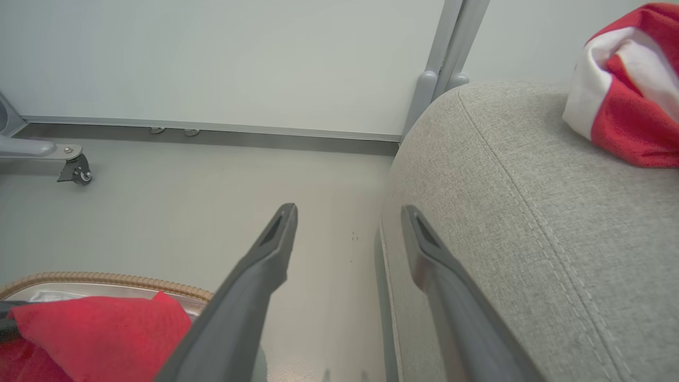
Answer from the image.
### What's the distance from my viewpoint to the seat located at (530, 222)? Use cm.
16.4 centimetres

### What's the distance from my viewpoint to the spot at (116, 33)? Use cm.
48.2 centimetres

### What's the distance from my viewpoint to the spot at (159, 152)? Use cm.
65.9 centimetres

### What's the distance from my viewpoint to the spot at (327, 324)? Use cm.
43.4 centimetres

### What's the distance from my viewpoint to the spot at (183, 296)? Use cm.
28.4 centimetres

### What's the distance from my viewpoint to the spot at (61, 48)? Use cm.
49.6 centimetres

